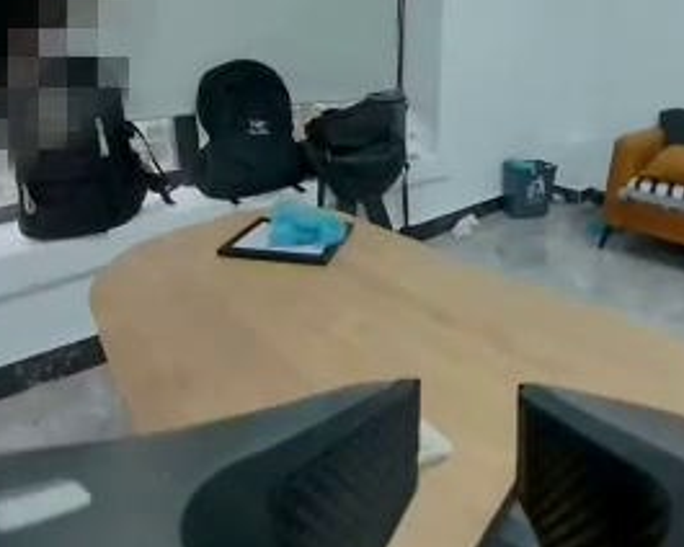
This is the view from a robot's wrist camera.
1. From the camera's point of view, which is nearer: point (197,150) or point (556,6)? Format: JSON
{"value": "point (197,150)"}
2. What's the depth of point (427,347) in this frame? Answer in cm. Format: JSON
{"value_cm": 45.6}
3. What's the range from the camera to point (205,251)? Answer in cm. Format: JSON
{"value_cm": 73.3}
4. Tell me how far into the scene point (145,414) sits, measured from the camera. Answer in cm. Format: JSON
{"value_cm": 40.6}
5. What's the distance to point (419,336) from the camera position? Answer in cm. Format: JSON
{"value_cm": 47.5}
